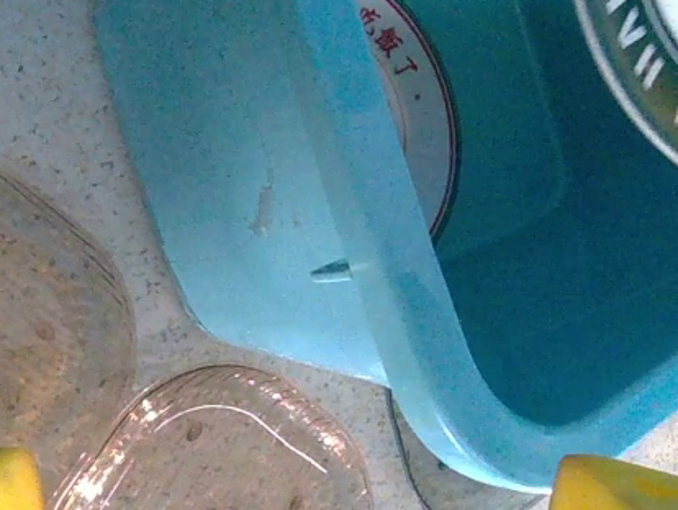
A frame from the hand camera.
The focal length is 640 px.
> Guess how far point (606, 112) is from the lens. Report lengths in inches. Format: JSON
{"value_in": 16}
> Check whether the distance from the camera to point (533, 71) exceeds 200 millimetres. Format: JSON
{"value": true}
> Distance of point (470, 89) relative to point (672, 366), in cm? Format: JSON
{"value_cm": 26}
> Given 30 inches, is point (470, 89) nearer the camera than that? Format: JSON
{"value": true}
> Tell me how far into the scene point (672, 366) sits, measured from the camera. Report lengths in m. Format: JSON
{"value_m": 0.17}
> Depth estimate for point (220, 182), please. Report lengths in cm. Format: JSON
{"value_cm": 20}
